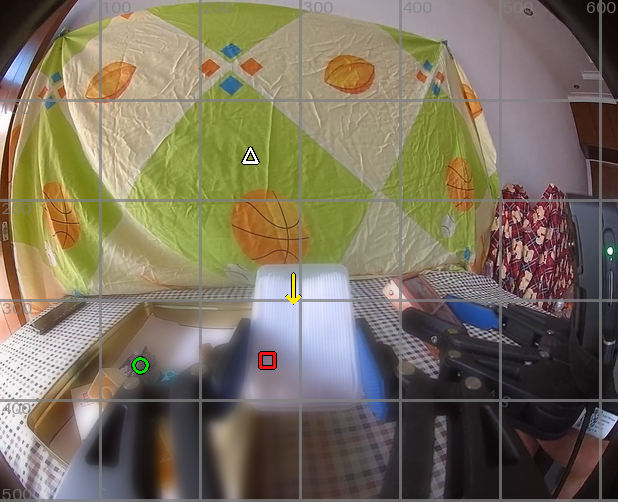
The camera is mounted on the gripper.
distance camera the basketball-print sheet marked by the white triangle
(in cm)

40.9 cm.

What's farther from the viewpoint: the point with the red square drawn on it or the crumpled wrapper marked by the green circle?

The crumpled wrapper marked by the green circle.

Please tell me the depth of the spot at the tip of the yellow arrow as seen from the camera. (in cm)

11.9 cm.

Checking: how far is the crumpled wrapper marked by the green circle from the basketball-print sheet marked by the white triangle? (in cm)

39.0 cm.

